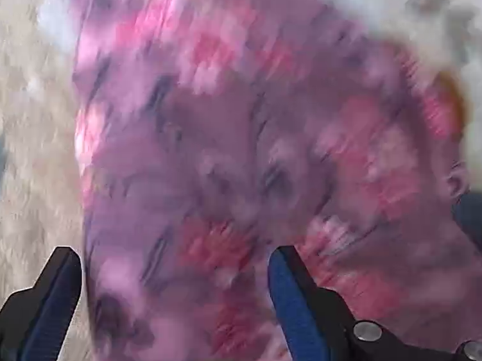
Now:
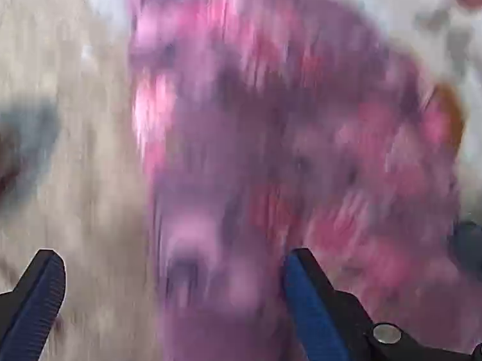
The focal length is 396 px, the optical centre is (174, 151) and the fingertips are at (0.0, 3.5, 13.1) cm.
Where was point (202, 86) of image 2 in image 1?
[132, 102]
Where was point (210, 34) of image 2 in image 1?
[145, 45]
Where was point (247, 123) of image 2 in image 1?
[190, 139]
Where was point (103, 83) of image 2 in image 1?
[49, 110]
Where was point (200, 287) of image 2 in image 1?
[127, 332]
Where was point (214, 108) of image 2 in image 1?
[146, 126]
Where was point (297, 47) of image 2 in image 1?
[256, 48]
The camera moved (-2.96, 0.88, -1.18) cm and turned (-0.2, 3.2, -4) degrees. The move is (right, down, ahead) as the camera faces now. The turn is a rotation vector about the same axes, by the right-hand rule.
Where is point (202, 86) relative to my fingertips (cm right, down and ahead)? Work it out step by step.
Match in image 1: (132, 102)
Lens distortion: small
With the camera's turn undone = (132, 102) rotated by (0.2, -3.2, 4) degrees = (113, 97)
Shift in x = 113 − 202 = -89 px
Pixels from centre = 113 − 174 = -61 px
Depth = (focal length × move right − pixels from centre × move ahead) / shift = (396 × (-2.96) − (-61) × (-1.18)) / (-89) = (-1172.16 − 71.98) / (-89) = -1244.14 / (-89) = 14.0 cm
Right of the camera = (x − centre x) × depth / focal length = (202 − 174) × 14.0 / 396 = 1.0 cm
Down from the camera = (y − centre y) × depth / focal length = (86 − 151) × 14.0 / 396 = -2.3 cm
From the fingertips = (right, down, depth) − fingertips = (1.0, -2.3, 14.0) − (0.0, 3.5, 13.1) = (1.0, -5.8, 0.9) cm
Between the fingers? no
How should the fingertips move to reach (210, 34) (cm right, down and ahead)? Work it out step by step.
Match in image 1: (145, 45)
Lens distortion: small
With the camera's turn undone = (145, 45) rotated by (0.2, -3.2, 4) degrees = (130, 40)
Shift in x = 130 − 210 = -80 px
Pixels from centre = 130 − 174 = -44 px
Depth = (focal length × move right − pixels from centre × move ahead) / shift = (396 × (-2.96) − (-44) × (-1.18)) / (-80) = (-1172.16 − 51.92) / (-80) = -1224.08 / (-80) = 15.3 cm
Right of the camera ≈ 1.4 cm
Down from the camera ≈ -4.7 cm
From the fingertips = (right, down, depth) − fingertips = (1.4, -4.7, 15.3) − (0.0, 3.5, 13.1) = (1.4, -8.2, 2.2) cm
Between the fingers? no
